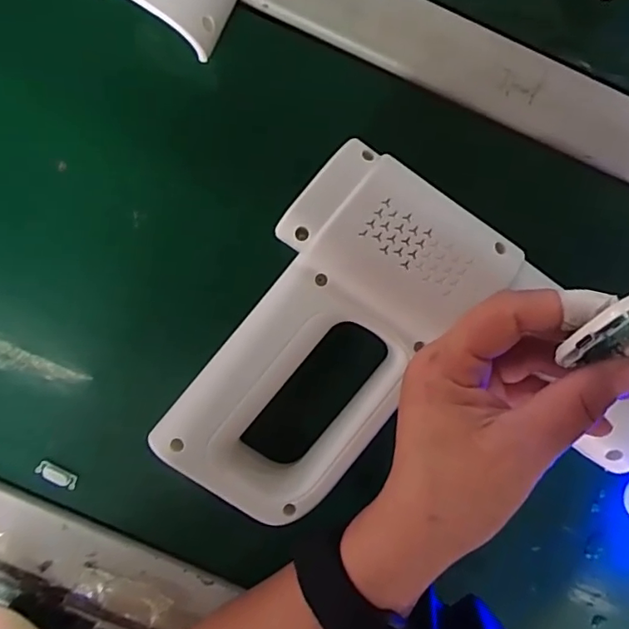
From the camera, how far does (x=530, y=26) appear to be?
1.180 feet

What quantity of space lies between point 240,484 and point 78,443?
0.118 meters

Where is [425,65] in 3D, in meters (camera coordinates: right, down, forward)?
(0.061, -0.137, 0.301)

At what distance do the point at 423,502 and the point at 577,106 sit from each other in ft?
0.773

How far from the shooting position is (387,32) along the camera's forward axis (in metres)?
0.300

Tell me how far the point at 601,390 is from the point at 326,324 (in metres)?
0.126

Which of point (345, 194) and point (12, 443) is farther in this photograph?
point (12, 443)

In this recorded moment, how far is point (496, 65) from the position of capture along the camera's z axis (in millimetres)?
304

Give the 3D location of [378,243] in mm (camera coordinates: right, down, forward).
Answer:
(30, -33, 251)

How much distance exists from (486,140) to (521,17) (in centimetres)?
10.4

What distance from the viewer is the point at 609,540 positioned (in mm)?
322

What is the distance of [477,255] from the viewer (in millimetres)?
253

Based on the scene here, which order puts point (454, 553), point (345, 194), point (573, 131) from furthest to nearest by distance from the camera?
point (573, 131) → point (345, 194) → point (454, 553)

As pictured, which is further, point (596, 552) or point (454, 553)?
point (596, 552)

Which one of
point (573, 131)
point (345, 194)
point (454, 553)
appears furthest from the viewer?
point (573, 131)

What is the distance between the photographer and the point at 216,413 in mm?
261

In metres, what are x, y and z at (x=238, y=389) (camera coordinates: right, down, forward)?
(-0.036, 0.036, 0.261)

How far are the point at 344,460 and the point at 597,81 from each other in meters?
0.252

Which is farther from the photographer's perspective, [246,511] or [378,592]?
[246,511]

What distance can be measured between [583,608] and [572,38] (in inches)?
14.11

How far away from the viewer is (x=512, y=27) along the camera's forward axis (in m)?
0.361

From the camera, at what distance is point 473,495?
20.3 centimetres

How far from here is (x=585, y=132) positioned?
1.007 ft
